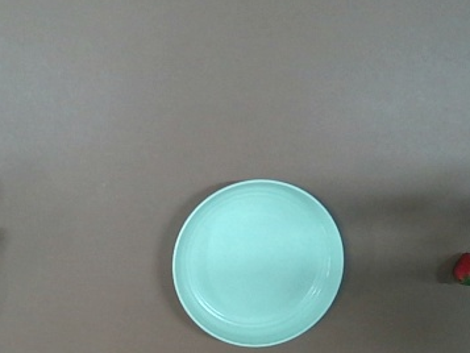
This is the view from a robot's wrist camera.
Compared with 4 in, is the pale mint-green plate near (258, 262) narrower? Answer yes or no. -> No
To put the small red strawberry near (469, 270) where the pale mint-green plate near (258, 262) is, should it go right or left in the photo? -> Left
